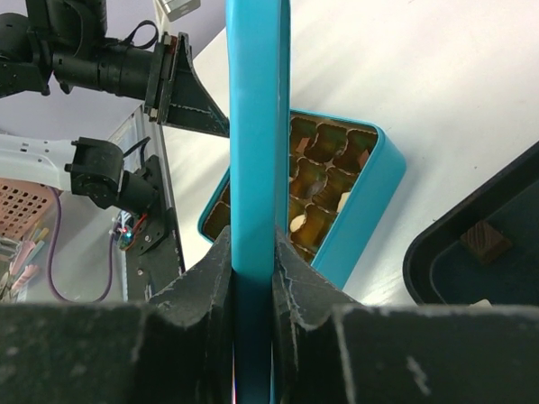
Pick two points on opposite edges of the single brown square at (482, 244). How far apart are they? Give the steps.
True span ≈ 2.5 cm
Edge pixels: (474, 253), (497, 230)
Span in the image = √((497 - 474)² + (253 - 230)²) = 33 px
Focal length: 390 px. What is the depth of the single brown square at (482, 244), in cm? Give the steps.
Distance from the camera = focal length × true span / span in the image = 390 × 2.5 / 33 = 29.5 cm
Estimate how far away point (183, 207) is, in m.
0.610
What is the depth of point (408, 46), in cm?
45.2
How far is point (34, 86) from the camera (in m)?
0.410
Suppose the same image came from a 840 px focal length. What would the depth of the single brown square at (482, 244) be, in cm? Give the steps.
Distance from the camera = focal length × true span / span in the image = 840 × 2.5 / 33 = 63.6 cm
